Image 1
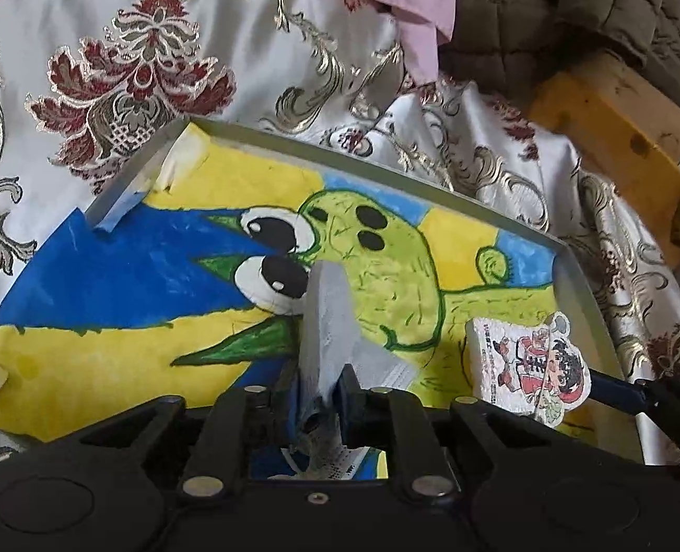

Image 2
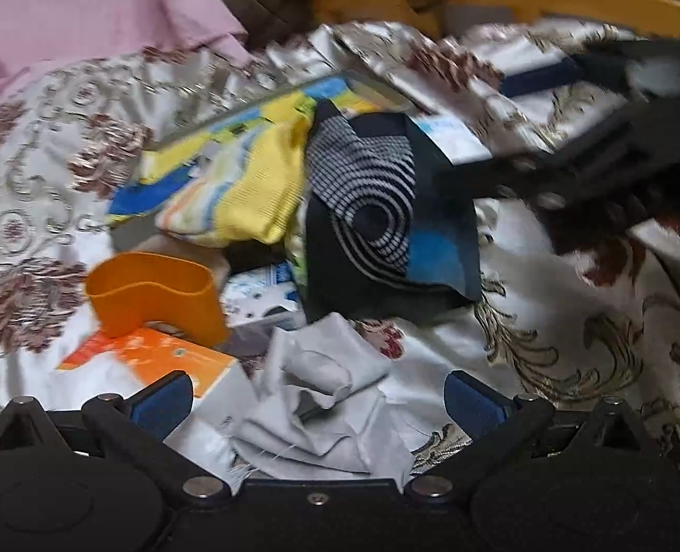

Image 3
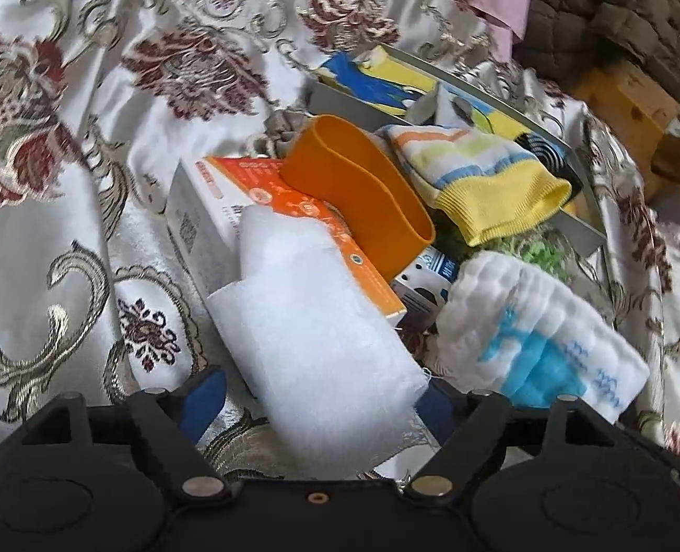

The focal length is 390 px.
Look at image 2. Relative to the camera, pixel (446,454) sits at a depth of 176 mm.
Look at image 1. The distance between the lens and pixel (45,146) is 203 mm.
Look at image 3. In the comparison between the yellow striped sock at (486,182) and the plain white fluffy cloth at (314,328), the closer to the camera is the plain white fluffy cloth.
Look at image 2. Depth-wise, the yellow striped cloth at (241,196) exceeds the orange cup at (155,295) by 50 mm.
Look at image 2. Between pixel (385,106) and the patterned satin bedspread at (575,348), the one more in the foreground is the patterned satin bedspread at (575,348).
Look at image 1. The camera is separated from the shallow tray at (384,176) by 297 mm.
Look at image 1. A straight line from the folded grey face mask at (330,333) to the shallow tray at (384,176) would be 181 mm long.
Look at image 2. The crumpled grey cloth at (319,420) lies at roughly 183 mm from the camera.
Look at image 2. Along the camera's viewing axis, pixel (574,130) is 321 mm out.
